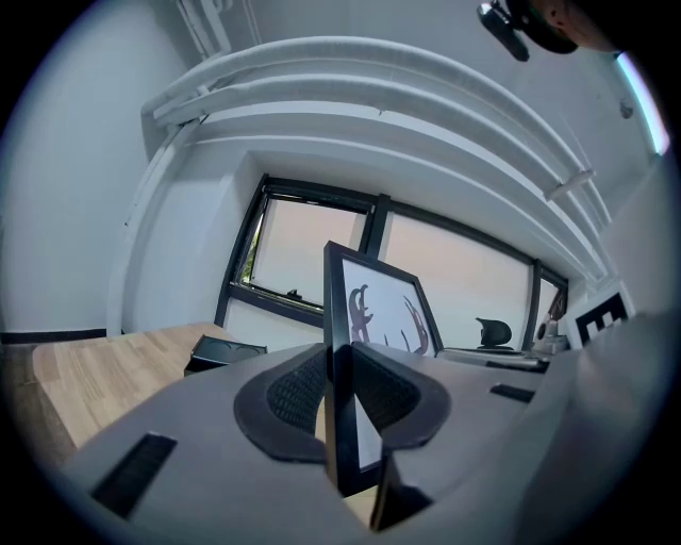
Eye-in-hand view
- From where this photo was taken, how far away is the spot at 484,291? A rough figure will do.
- 103 cm.
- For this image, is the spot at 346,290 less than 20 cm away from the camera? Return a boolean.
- True
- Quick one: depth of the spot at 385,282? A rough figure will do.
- 17 cm.
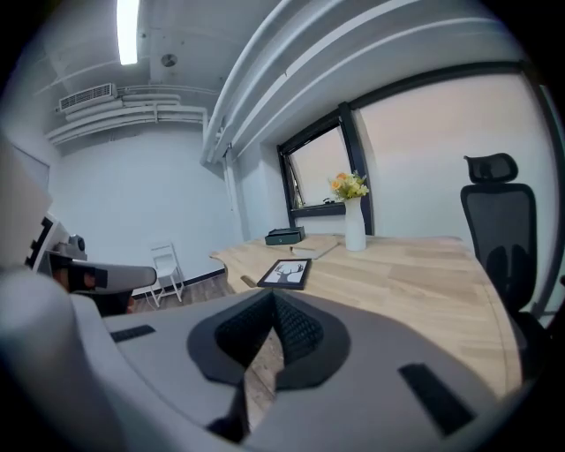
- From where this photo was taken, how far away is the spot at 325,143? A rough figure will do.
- 120 cm.
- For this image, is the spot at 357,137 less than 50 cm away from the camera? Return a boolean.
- False
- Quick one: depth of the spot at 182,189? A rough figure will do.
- 179 cm.
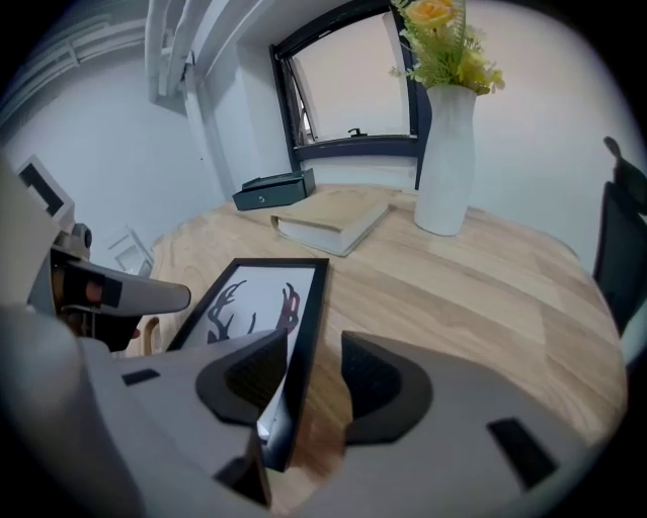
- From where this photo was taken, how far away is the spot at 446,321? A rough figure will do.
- 12 cm.
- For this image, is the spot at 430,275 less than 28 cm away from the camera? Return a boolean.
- True
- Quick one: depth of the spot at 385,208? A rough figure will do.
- 31 cm.
